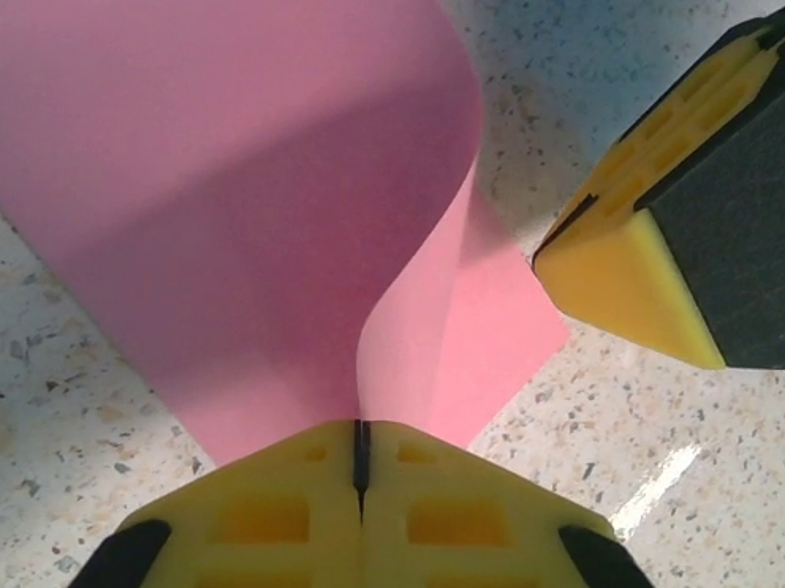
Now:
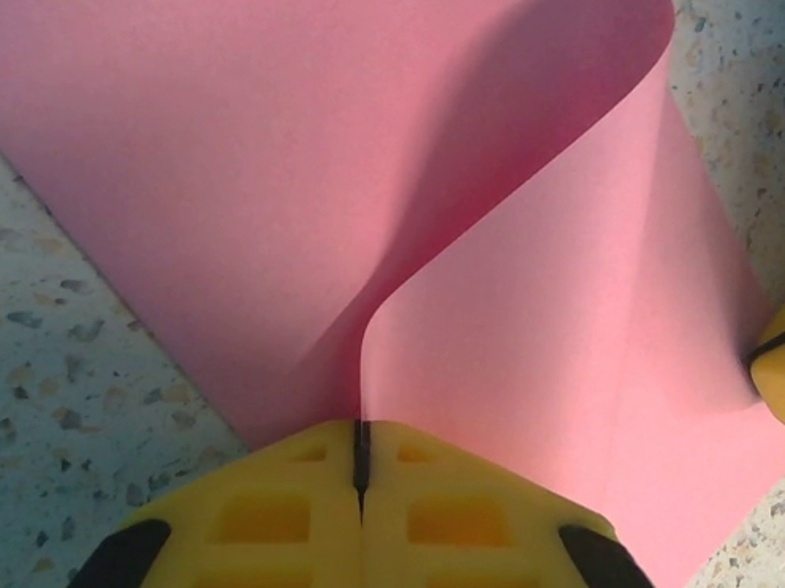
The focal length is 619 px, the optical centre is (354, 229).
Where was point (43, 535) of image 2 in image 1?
out of view
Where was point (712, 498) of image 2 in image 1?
[483, 385]
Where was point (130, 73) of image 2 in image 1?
[13, 63]
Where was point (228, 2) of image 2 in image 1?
[81, 19]
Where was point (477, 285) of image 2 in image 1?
[270, 211]
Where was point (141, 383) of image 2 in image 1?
[21, 269]
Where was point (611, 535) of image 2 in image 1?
on the gripper
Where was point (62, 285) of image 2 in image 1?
out of view
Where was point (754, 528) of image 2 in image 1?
[522, 412]
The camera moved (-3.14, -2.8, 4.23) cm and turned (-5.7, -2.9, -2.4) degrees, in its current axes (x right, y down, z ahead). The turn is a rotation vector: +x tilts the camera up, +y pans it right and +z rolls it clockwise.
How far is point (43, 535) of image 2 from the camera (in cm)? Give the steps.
In image 1: out of view, so can't triangulate
Estimated depth: about 8.1 cm
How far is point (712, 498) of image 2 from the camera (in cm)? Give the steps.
In image 1: (483, 385)
Lens distortion: small
Corrected for the turn = (483, 385) rotated by (5.7, 2.9, 2.4) degrees = (508, 328)
Parallax in x = 508 - 712 = -204 px
Pixels from centre = 508 - 354 = 154 px
Depth = (focal length * move right - pixels from centre * move ahead) / parallax = (619 * (-3.14) - 154 * 4.23) / (-204) = (-1943.66 - 651.42) / (-204) = -2595.08 / (-204) = 12.7 cm
